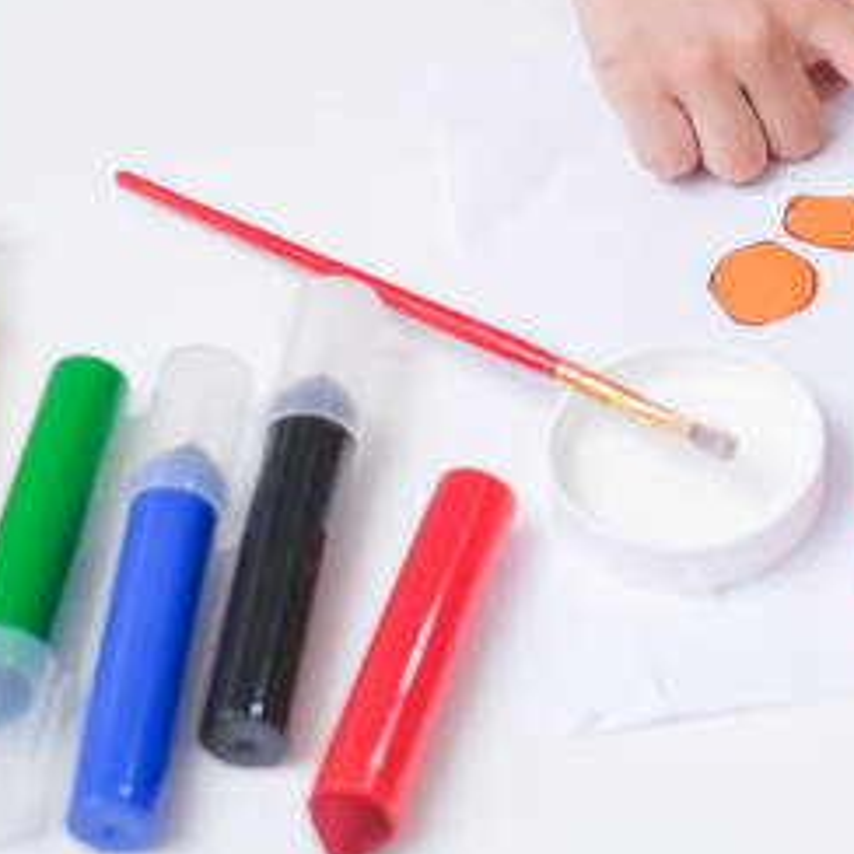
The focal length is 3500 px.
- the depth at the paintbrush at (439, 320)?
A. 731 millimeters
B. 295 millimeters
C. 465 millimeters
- A
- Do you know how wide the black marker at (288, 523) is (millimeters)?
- 16 millimeters
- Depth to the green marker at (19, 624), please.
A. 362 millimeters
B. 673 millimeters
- B
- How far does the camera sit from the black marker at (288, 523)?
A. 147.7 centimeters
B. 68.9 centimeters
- B
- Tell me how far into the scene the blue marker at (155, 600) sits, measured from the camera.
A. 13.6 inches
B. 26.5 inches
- B
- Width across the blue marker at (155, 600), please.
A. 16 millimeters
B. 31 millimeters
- A
